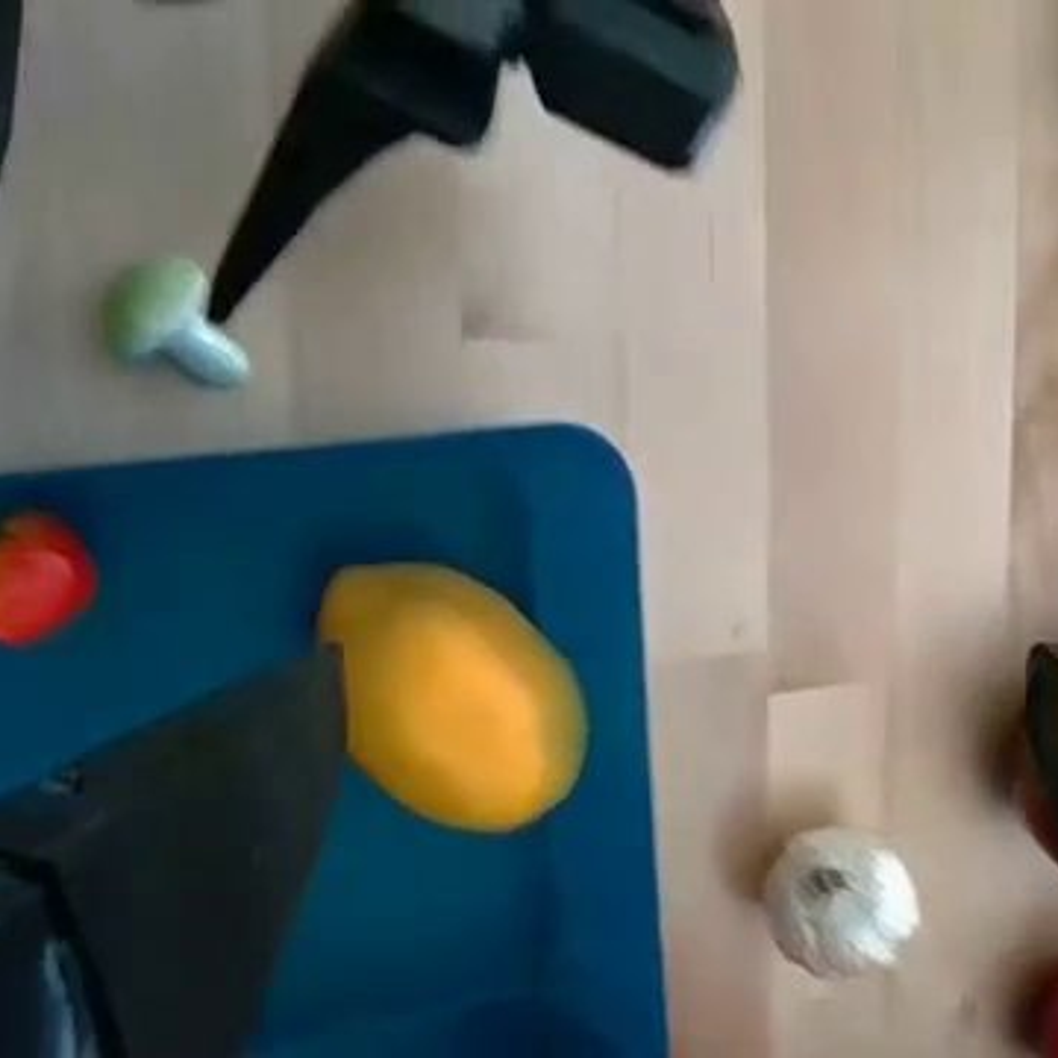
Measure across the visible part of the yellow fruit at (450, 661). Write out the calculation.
Actual span ≈ 6.7 cm
Edge pixels: (426, 565), (492, 831)
Apparent span = √((492 - 426)² + (831 - 565)²) = 274 px
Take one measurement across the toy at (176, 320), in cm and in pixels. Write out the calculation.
Actual span ≈ 2.6 cm
Edge pixels: (176, 260), (176, 368)
Apparent span = 368 - 260 = 108 px
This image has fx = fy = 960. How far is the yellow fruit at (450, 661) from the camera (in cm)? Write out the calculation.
Distance from the camera = focal length × actual span / apparent span = 960 × 6.7 / 274 = 23.5 cm
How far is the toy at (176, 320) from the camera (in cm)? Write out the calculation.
Distance from the camera = focal length × actual span / apparent span = 960 × 2.6 / 108 = 23.1 cm
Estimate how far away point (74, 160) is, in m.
0.24
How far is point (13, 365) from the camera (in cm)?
23.8
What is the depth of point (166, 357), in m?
0.24
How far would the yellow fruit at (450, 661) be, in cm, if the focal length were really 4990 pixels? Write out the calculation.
Distance from the camera = focal length × actual span / apparent span = 4990 × 6.7 / 274 = 122.0 cm
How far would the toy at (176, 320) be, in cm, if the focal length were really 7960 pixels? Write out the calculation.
Distance from the camera = focal length × actual span / apparent span = 7960 × 2.6 / 108 = 191.6 cm
